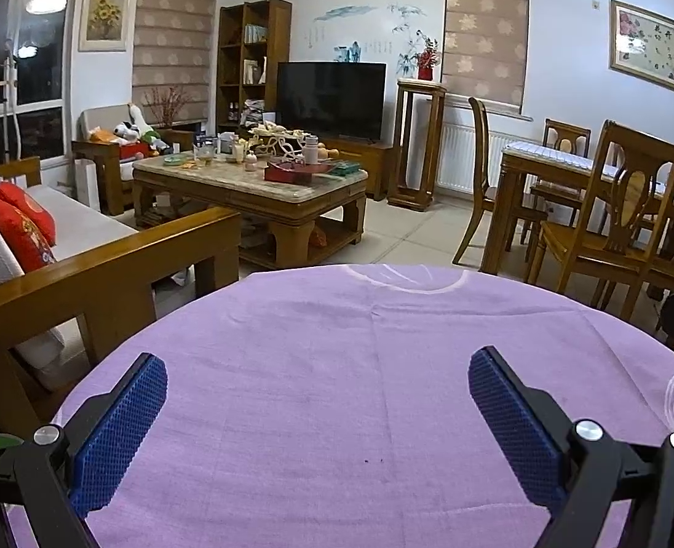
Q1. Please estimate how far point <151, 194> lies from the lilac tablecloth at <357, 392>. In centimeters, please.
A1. 244.3

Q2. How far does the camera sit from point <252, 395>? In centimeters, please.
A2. 25.3

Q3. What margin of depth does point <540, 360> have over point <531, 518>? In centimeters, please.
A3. 13.4

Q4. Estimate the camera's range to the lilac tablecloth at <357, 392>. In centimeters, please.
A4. 26.8

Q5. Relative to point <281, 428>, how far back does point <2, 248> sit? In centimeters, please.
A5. 36.8

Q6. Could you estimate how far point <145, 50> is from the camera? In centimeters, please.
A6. 292.3

